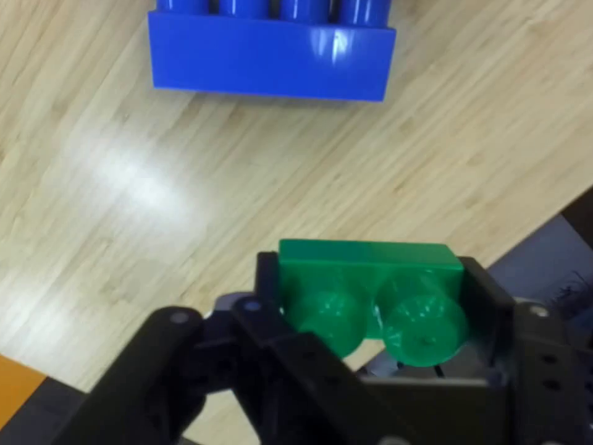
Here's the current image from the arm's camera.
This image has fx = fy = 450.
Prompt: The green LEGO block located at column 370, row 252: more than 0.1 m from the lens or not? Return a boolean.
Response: True

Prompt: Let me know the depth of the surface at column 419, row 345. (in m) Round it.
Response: 0.14 m.

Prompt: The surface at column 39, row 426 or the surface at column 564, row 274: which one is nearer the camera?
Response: The surface at column 564, row 274.

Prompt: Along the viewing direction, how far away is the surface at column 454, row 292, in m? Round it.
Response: 0.15 m.

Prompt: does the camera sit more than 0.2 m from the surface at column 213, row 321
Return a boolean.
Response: False

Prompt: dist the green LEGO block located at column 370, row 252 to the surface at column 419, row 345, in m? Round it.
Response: 0.03 m.

